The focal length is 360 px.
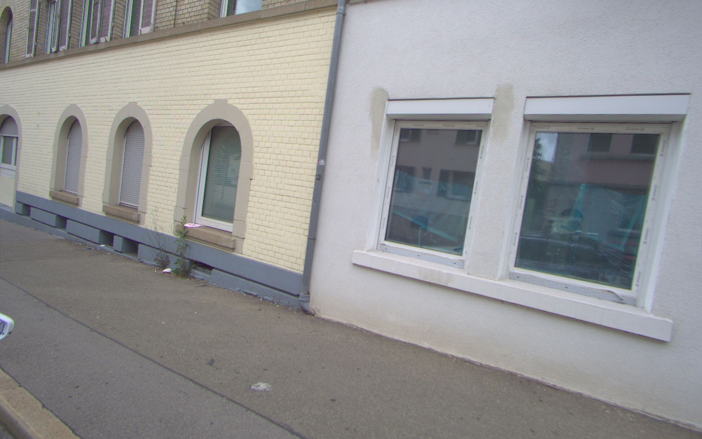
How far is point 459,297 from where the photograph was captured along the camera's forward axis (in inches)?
146

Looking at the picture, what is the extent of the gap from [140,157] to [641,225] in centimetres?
804

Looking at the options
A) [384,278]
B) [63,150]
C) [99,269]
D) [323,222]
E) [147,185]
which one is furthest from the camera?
[63,150]

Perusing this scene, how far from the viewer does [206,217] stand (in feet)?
21.0

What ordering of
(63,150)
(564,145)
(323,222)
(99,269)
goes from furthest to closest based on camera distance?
(63,150) > (99,269) > (323,222) > (564,145)

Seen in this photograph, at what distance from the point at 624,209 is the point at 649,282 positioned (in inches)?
24.8

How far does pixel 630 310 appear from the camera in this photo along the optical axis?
10.1 feet

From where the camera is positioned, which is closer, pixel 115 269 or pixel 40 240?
pixel 115 269

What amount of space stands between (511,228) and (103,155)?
26.6ft

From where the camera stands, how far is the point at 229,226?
590 cm

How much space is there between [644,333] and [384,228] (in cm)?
260

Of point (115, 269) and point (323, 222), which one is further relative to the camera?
point (115, 269)

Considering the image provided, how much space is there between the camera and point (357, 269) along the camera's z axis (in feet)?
14.2

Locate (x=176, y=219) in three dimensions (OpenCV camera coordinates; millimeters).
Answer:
(-3042, -166, 6235)

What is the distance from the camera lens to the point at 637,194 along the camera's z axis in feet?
10.4

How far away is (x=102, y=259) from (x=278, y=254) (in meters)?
4.14

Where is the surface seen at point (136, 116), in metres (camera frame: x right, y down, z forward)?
(-4.16, -2.09, 6.94)

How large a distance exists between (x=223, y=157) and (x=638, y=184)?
5.54 m

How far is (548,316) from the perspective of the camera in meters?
3.31

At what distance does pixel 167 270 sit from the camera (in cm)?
619

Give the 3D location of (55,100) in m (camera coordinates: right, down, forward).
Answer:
(-7.33, -3.07, 8.89)

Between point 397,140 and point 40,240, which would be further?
point 40,240

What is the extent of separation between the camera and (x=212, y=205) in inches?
248
